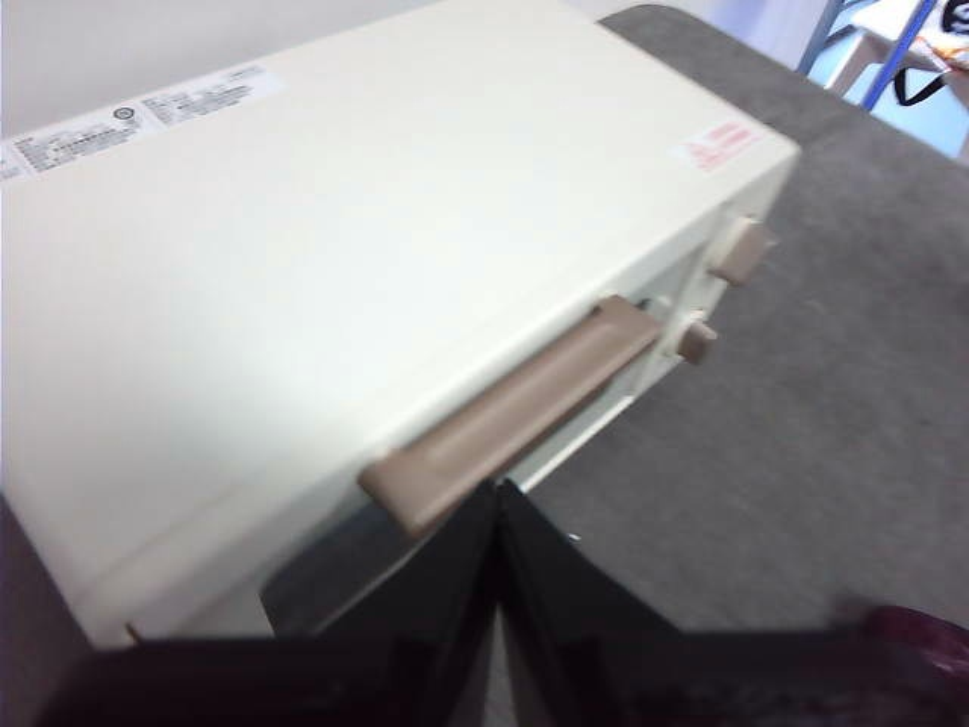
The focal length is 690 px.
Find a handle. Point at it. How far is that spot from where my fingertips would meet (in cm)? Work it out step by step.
Where the fingertips would meet: at (501, 529), depth ≈ 12.3 cm
Handle: at (421, 477), depth ≈ 22.6 cm
Ahead = object depth − fingertip depth = 22.6 − 12.3 = 10.3 cm
Right of the fingertips ≈ -2.6 cm
Down from the fingertips ≈ 0.8 cm
Distance = √(ahead² + right² + down²) = √(10.3² + (-2.6)² + 0.8²) = 10.7 cm
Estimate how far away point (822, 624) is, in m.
0.410
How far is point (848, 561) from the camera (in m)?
0.437
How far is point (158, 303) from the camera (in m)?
0.242
